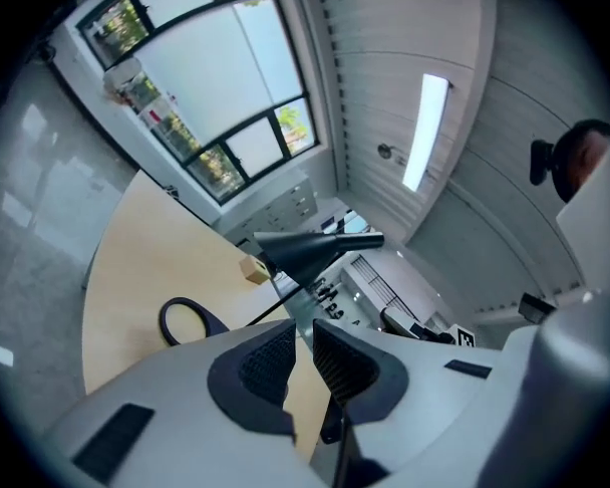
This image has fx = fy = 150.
Give me the depth of the spot at pixel (x=234, y=197). Measure in metres.
Answer: 2.4 m
Would the spot at pixel (x=282, y=109) be more than 1 m from the camera in this shot? Write 1 for yes and 0 for no.
Answer: 1
I want to know how far the spot at pixel (x=361, y=226) is from the camera. Measure in metres.
Answer: 5.2 m
what depth is the spot at pixel (x=186, y=141) at
Measure in metres.
Answer: 1.4 m
Is the distance from the camera to the spot at pixel (x=268, y=312) smaller than the distance from the camera to the spot at pixel (x=379, y=274)? Write 1 for yes and 0 for no.
Answer: 1
Estimate the distance between the camera and the spot at pixel (x=352, y=152). Measure in metres.
Answer: 2.3 m
